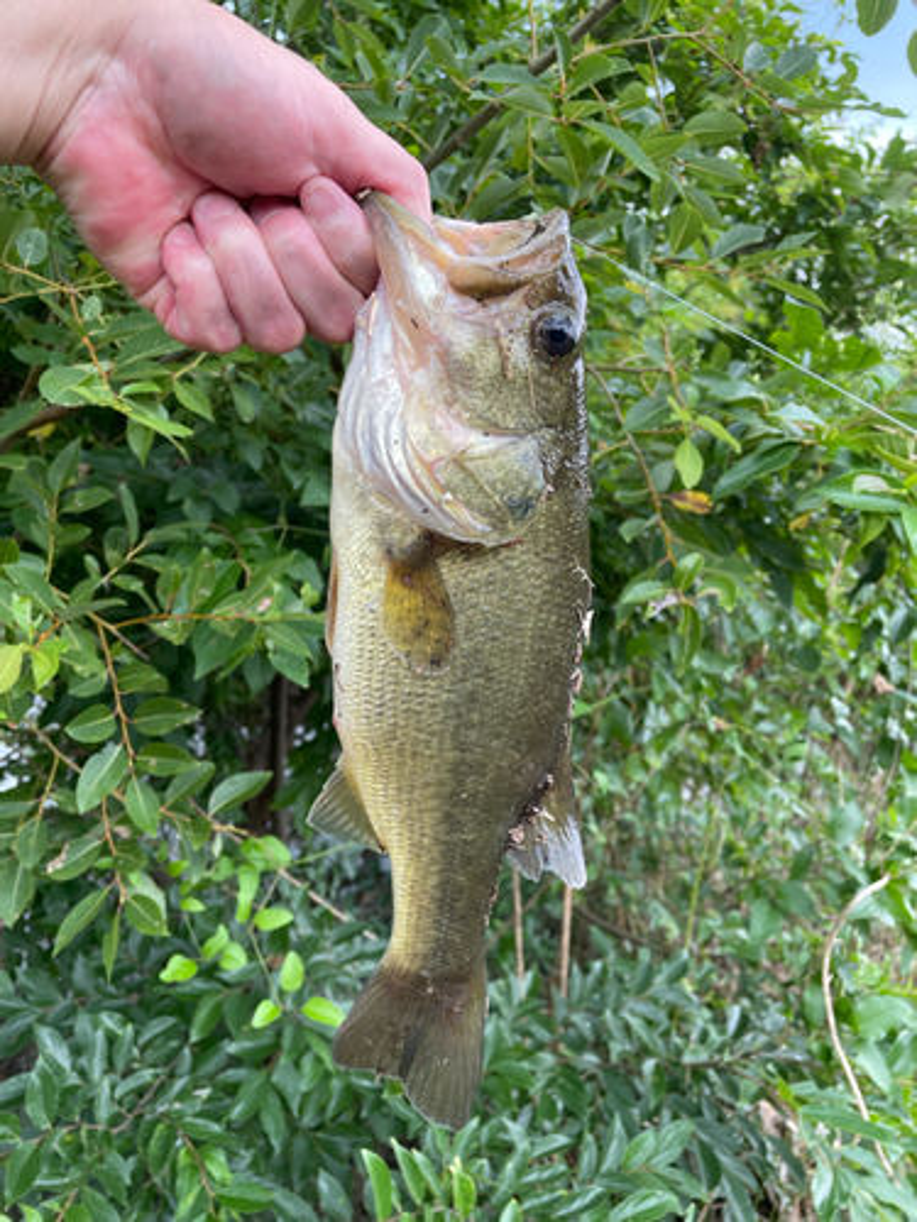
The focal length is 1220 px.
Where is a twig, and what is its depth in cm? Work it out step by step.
Location: (832, 1017)
Opposite edges: (854, 895), (896, 1184)
Size in the image = √((896 - 854)² + (1184 - 895)²) = 292 px
Physical size ≈ 16.0 cm
Distance from the camera = focal length · physical size / size in the image = 1220 · 16.0 / 292 = 66.8 cm
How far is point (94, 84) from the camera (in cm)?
52.6
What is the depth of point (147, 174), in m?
0.548
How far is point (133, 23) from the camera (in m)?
0.518
